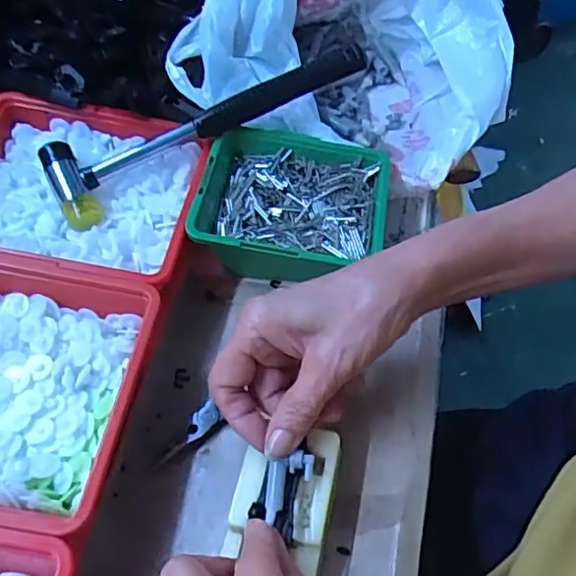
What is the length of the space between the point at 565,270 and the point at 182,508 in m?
0.26

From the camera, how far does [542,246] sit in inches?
12.54

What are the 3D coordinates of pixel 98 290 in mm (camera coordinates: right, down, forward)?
(-113, 1, 352)

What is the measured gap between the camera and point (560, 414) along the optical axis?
0.41m

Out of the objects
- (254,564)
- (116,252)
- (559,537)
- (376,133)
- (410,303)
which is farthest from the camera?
(376,133)

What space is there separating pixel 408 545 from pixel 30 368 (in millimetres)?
234

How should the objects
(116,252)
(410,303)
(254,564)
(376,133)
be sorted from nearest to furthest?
1. (254,564)
2. (410,303)
3. (116,252)
4. (376,133)

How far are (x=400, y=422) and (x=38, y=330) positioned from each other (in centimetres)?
22.2

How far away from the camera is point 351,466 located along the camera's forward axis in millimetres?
333

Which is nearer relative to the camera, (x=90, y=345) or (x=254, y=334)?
(x=254, y=334)

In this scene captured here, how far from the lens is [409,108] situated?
50.7 cm

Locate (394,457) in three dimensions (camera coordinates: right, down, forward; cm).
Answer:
(6.1, 9.7, 33.6)

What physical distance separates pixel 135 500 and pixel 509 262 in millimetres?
247

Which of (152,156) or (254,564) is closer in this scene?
(254,564)

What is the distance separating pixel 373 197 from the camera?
41.2 centimetres

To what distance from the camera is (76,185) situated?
1.319ft

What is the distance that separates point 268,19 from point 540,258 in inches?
10.83

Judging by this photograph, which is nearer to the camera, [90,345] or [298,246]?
[90,345]

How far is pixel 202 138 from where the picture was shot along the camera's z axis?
1.385 feet

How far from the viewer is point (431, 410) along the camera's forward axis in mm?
357

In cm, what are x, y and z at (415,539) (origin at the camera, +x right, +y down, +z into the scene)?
(6.7, 13.3, 31.1)

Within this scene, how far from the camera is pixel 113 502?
1.083 ft

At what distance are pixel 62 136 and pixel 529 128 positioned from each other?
4.628 feet
